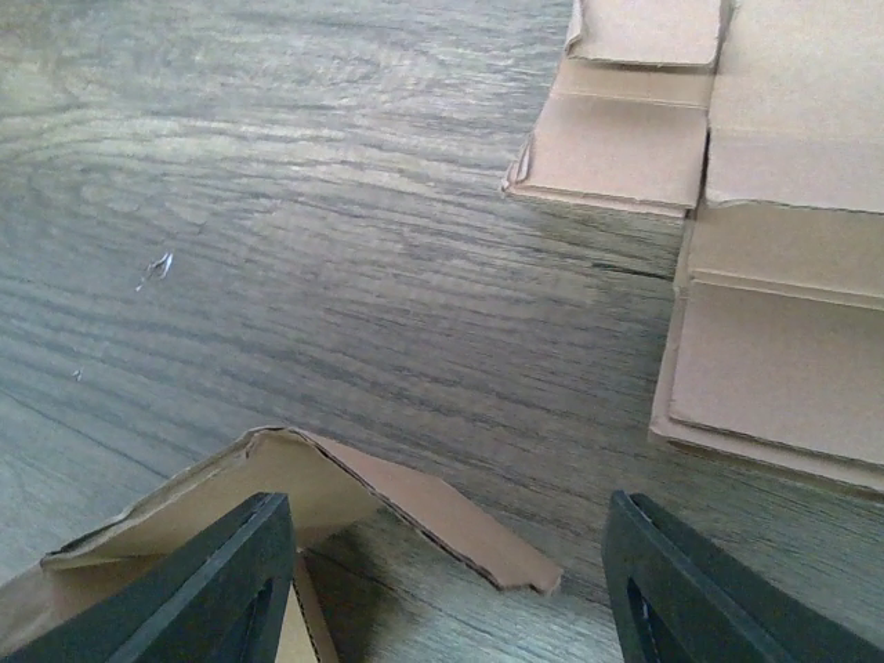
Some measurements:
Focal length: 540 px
gripper advance to level with the paper box at x=615, y=141 = 11.8 centimetres
L/R offset to the paper box at x=615, y=141 = 5.6 centimetres right
